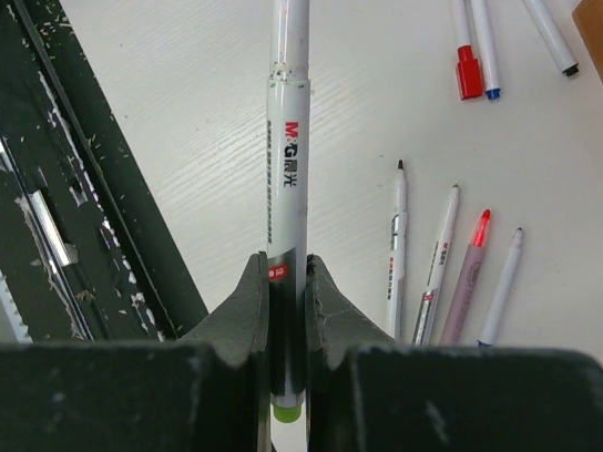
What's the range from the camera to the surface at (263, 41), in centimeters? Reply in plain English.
32.0 centimetres from the camera.

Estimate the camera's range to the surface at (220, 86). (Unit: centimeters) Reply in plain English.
About 32.8 centimetres.

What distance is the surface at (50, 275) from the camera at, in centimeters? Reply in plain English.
The surface at (50, 275) sits about 36.0 centimetres away.

